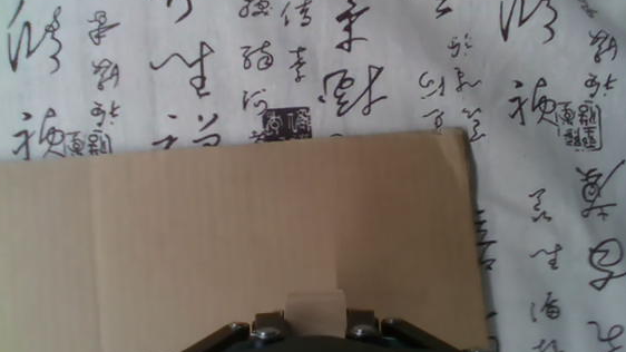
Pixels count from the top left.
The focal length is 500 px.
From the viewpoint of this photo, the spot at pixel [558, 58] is 31.4 centimetres away.
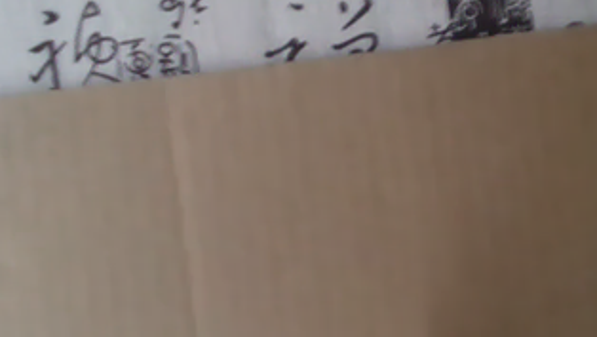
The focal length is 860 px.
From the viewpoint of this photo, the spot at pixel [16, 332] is 31.3 centimetres away.
